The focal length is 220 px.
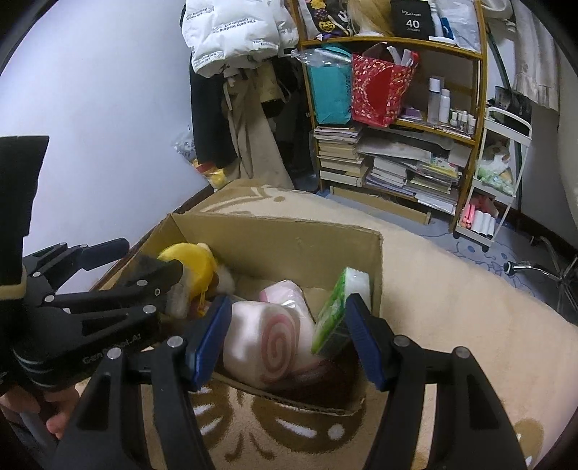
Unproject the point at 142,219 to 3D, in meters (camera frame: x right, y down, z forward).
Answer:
(-0.790, -0.110, 1.020)

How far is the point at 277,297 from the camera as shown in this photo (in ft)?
0.826

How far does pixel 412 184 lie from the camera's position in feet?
2.710

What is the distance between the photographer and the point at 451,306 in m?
0.221

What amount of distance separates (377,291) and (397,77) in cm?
70.7

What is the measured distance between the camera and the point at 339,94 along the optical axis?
672 mm

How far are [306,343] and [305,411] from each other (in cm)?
7.6

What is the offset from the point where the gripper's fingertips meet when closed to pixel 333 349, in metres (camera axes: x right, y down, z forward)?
(0.040, 0.063, 0.054)

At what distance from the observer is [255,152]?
1.002 metres

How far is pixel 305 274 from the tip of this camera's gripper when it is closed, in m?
0.127

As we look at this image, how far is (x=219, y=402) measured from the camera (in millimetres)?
191

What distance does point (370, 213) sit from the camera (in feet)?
3.235

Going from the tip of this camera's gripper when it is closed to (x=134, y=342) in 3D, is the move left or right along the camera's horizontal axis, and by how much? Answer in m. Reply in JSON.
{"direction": "left", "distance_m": 0.077}

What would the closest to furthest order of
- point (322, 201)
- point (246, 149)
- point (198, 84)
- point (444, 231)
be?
point (322, 201) → point (198, 84) → point (444, 231) → point (246, 149)

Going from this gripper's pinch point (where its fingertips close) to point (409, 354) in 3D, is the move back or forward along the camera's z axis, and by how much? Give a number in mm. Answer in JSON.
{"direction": "back", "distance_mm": 66}

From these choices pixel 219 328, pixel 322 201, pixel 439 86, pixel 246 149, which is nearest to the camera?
pixel 219 328

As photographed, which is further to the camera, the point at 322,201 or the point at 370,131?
the point at 370,131

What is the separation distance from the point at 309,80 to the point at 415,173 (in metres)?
0.583

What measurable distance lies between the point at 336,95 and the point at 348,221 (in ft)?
1.947

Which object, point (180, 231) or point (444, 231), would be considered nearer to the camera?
point (180, 231)

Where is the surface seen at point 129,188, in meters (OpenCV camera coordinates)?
(-0.802, -0.261, 0.893)

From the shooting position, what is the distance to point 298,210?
1.329 ft

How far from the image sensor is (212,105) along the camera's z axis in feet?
2.535

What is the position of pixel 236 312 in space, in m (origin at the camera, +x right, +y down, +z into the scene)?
(-0.046, 0.064, 0.186)

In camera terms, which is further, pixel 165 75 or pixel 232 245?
pixel 165 75

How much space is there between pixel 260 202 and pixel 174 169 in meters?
0.868

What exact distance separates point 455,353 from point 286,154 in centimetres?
113.3
